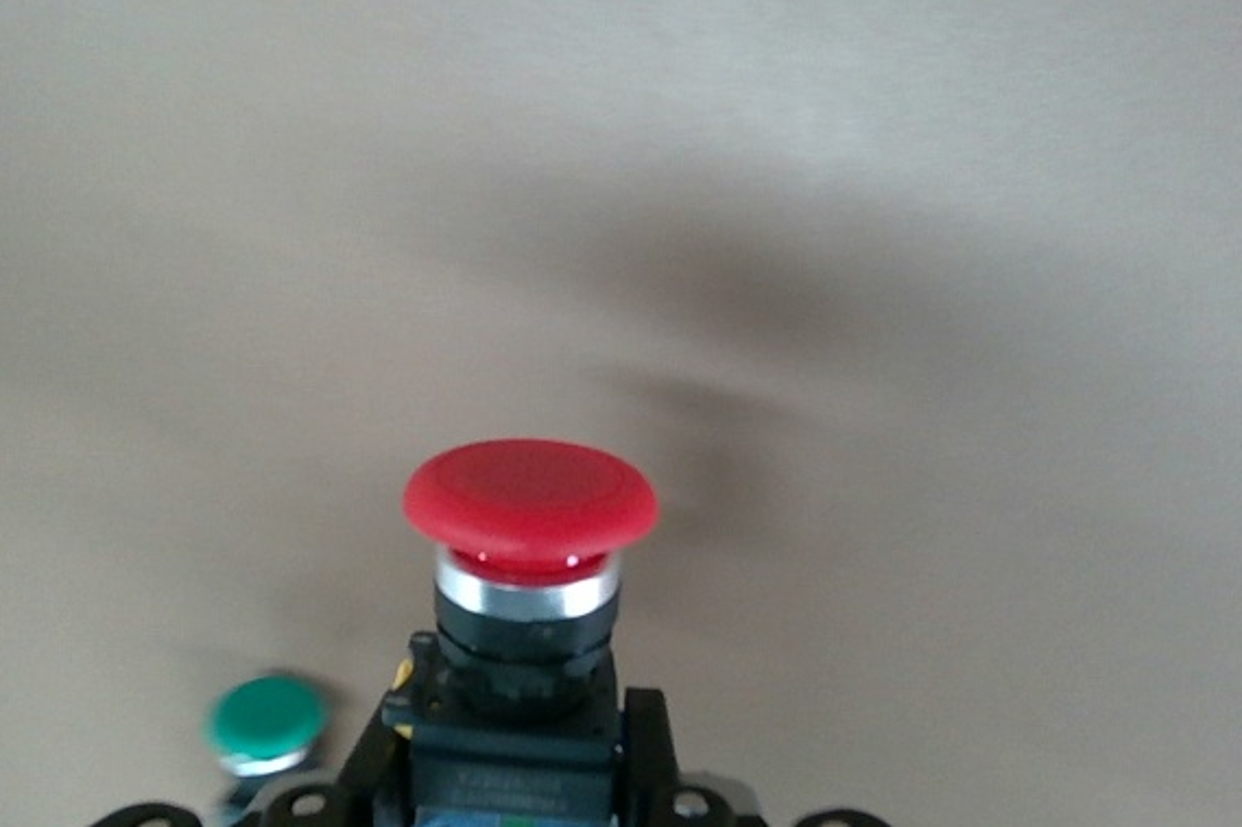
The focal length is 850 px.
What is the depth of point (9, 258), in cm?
29.6
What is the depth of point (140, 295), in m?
0.29
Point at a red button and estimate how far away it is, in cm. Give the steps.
Position in the image: (527, 511)
Endpoints: (404, 511), (655, 511)
Size in the image = 655 - 404 = 251 px
Real size: about 4.1 cm
Depth = focal length * real size / size in the image = 850 * 4.1 / 251 = 13.9 cm
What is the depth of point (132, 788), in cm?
36.9
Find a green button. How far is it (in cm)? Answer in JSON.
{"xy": [269, 718], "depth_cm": 30.5}
